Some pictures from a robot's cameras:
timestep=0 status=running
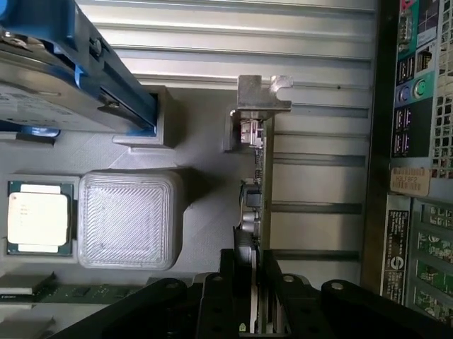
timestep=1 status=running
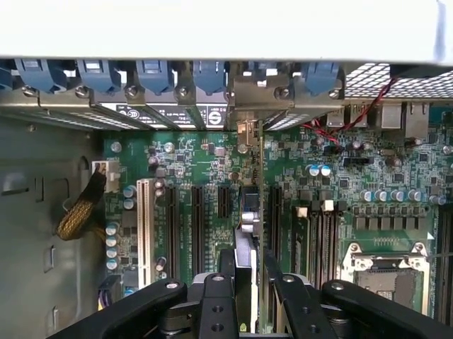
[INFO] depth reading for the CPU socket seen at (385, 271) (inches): 9
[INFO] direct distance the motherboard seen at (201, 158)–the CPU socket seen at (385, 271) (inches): 7
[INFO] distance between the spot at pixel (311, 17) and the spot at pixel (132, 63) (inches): 3
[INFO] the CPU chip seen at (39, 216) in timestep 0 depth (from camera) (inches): 8
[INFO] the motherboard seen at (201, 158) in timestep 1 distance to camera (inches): 9
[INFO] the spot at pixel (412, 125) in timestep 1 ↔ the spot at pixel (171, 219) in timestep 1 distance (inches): 7
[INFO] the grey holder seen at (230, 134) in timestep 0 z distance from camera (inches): 7
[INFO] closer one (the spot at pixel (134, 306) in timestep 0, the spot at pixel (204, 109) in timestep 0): spot at pixel (134, 306) in timestep 0
